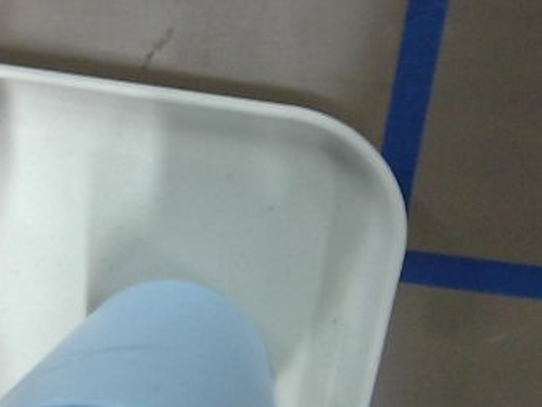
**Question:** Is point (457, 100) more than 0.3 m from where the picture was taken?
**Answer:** No

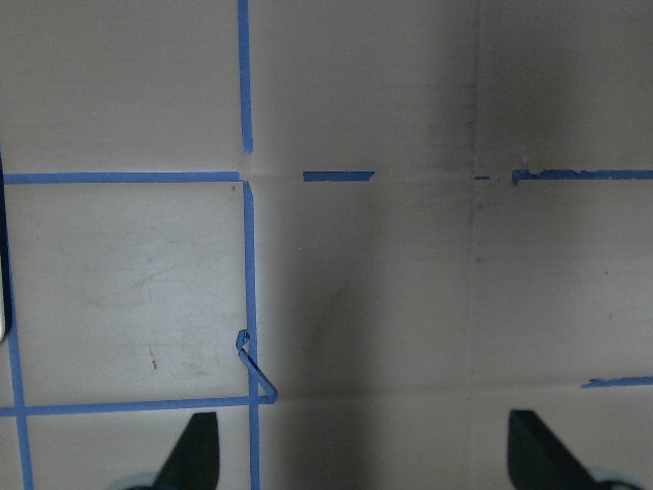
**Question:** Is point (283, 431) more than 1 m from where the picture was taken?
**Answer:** No

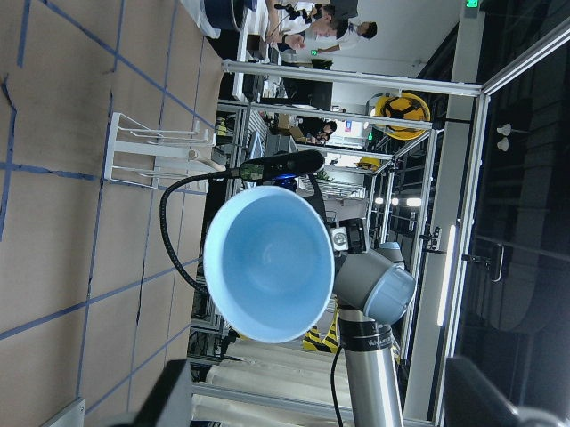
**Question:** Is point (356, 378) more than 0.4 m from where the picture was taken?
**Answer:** Yes

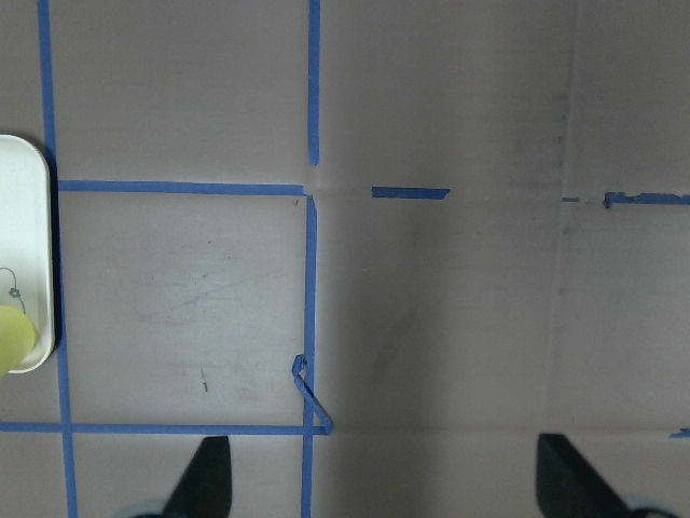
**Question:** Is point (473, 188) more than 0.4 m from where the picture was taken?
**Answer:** Yes

